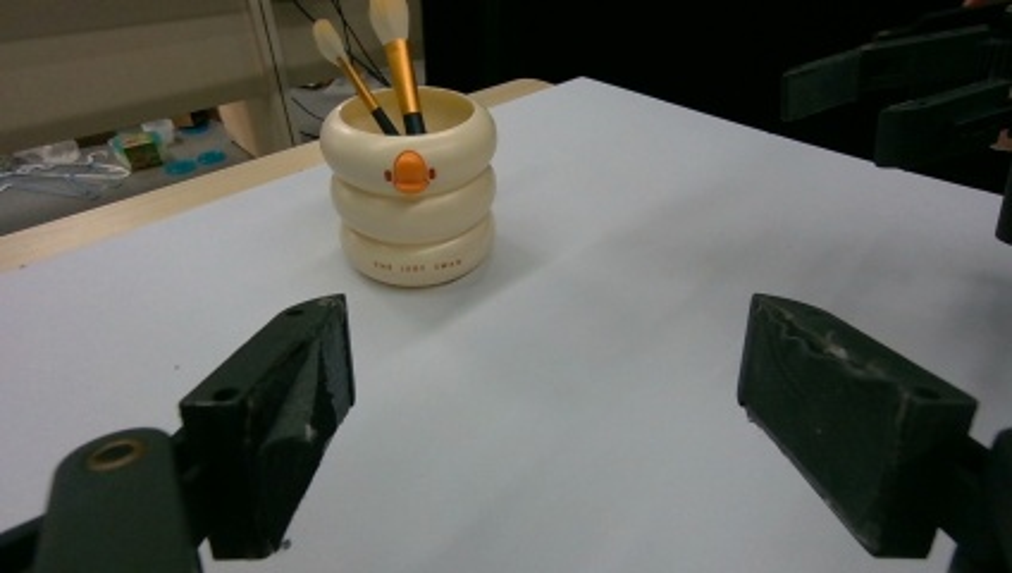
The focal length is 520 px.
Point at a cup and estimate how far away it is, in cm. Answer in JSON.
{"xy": [411, 182], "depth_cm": 27.2}
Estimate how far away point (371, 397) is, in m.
0.264
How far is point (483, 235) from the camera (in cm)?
33.2
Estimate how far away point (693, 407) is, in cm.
26.5
